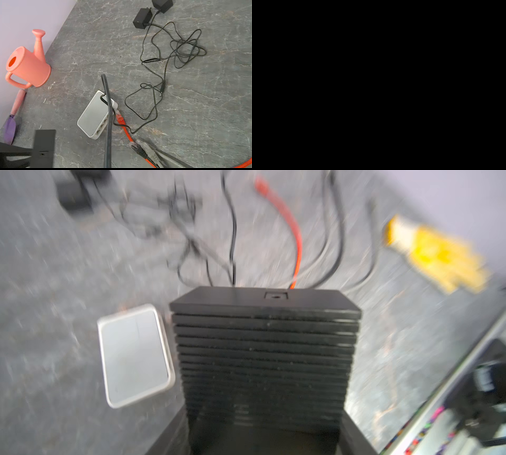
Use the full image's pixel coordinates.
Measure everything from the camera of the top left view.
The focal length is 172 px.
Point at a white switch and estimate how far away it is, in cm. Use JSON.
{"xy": [92, 116], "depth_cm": 44.0}
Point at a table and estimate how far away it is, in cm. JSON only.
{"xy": [234, 21], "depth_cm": 37.5}
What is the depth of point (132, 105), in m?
0.417
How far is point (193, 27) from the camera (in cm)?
42.1
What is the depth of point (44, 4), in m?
0.738
